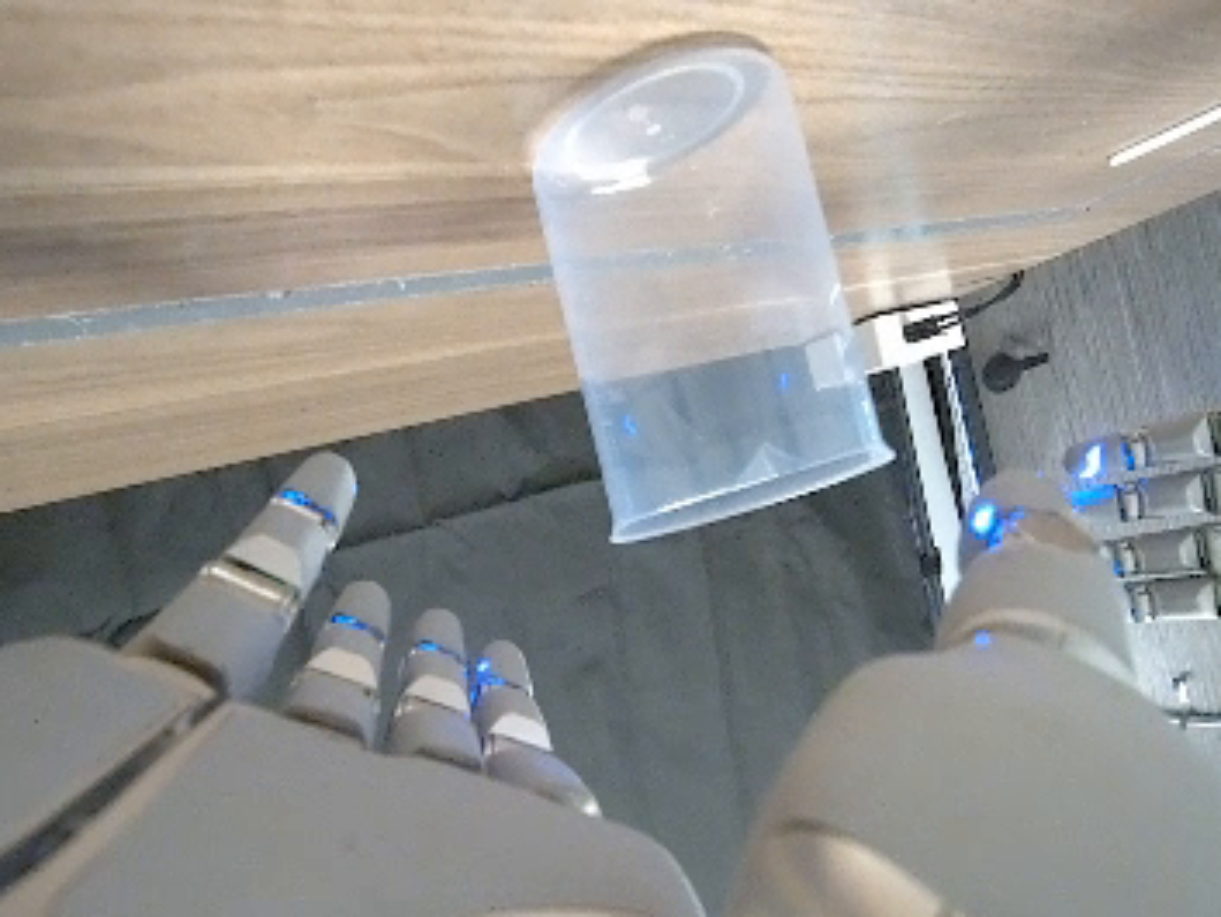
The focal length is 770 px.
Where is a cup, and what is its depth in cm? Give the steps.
Location: (693, 278)
Edges: (564, 315), (833, 248)
Size in pixels = sqrt((833 - 564)**2 + (315 - 248)**2) = 277 px
Physical size ~ 6.6 cm
Depth = focal length * physical size / size in pixels = 770 * 6.6 / 277 = 18.3 cm
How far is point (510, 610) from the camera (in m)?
0.671
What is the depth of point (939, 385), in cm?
184.5
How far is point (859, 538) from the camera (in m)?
0.864
